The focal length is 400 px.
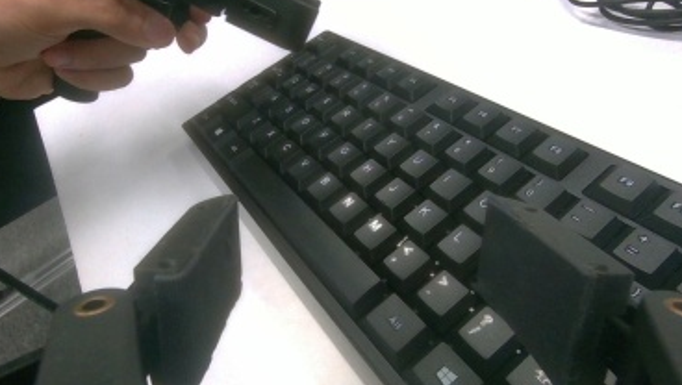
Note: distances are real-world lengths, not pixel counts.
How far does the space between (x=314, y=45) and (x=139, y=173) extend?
0.492ft

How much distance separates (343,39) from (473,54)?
0.288 ft

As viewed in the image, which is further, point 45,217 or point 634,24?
point 45,217

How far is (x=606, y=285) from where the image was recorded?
0.066 m

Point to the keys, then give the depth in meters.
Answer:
(393,204), 0.173 meters

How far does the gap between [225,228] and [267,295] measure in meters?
0.104

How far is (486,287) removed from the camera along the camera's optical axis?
0.097m

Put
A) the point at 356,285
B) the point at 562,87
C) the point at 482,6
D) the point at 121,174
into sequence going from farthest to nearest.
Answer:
1. the point at 482,6
2. the point at 121,174
3. the point at 562,87
4. the point at 356,285

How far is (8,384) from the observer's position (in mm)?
58

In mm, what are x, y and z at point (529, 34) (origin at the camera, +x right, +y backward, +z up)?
(123, -268, 104)

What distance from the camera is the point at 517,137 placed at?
179 millimetres

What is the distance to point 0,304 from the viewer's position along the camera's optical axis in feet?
3.550

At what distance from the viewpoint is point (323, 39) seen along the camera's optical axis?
0.936 feet

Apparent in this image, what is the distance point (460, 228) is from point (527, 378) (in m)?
0.056

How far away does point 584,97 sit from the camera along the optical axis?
21.9 centimetres

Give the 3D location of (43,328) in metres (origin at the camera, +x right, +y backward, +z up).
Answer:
(-0.770, -1.000, -0.353)

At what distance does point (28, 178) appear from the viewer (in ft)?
3.670

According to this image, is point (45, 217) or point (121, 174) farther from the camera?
point (45, 217)
